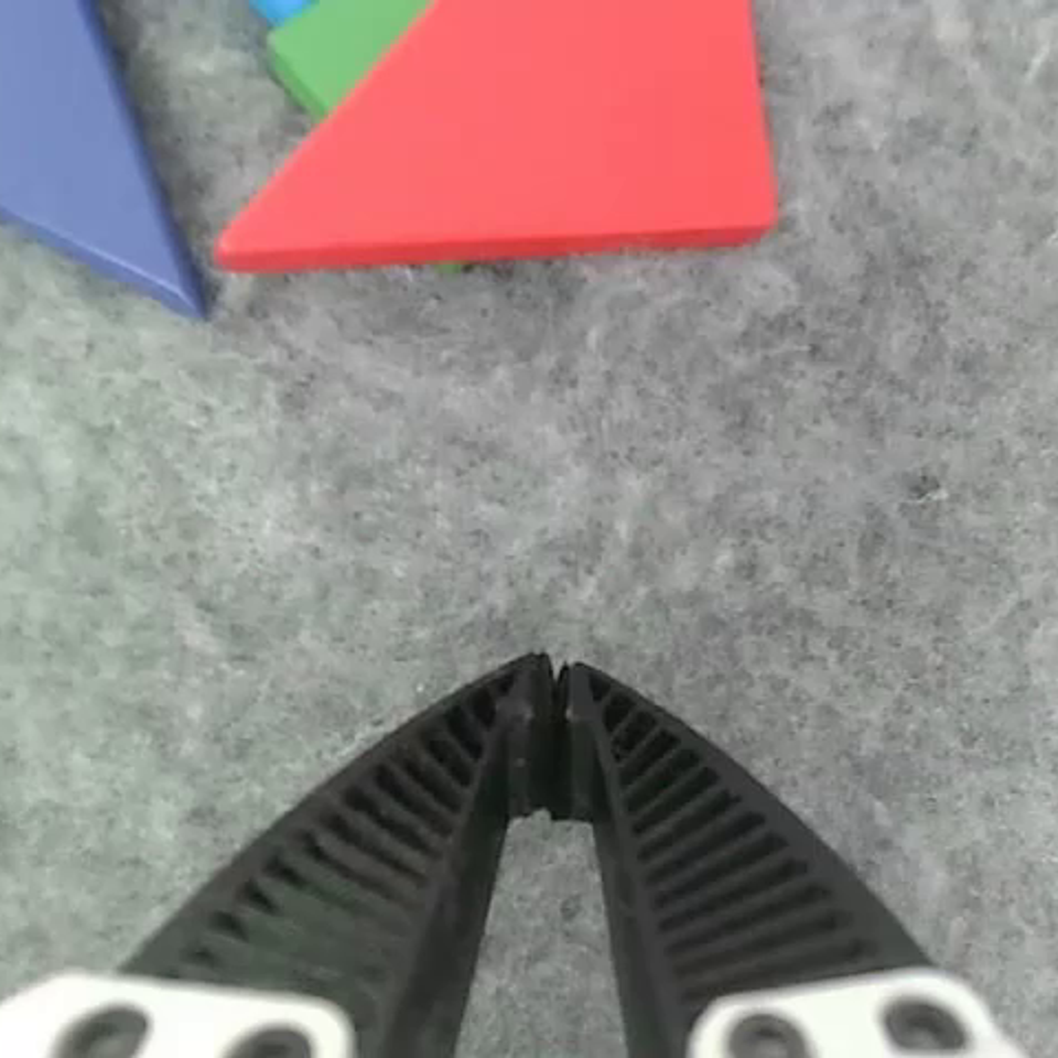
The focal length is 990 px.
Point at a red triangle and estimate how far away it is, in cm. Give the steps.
Pixel: (525, 126)
Edges: (307, 139), (760, 112)
Size in pixels = √((760 - 307)² + (139 - 112)²) = 454 px
Actual size ≈ 5.6 cm
Distance = focal length · actual size / size in pixels = 990 · 5.6 / 454 = 12.2 cm
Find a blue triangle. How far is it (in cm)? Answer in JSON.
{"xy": [16, 122], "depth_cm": 11.6}
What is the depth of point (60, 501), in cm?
12.3
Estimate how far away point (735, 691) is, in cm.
13.9
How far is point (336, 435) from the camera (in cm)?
13.0
